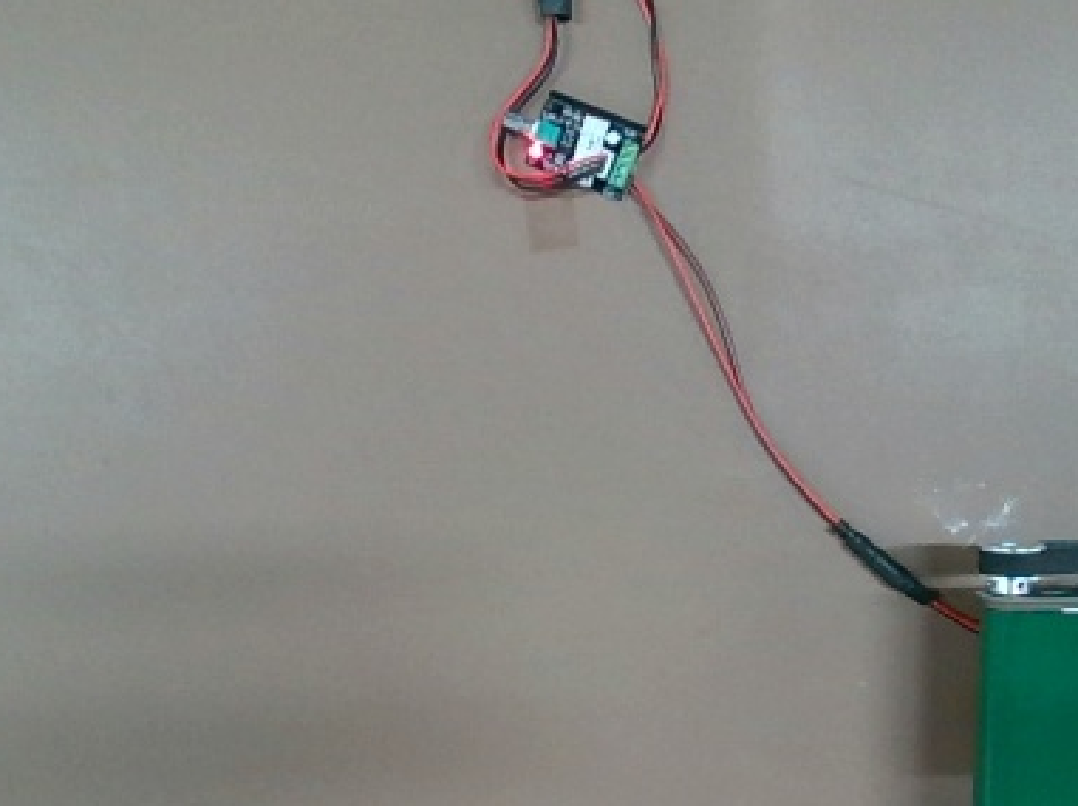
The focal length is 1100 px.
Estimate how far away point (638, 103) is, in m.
0.512
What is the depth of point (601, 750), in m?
0.561
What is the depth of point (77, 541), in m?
0.556
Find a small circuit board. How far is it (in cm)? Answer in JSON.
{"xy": [581, 142], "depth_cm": 50.7}
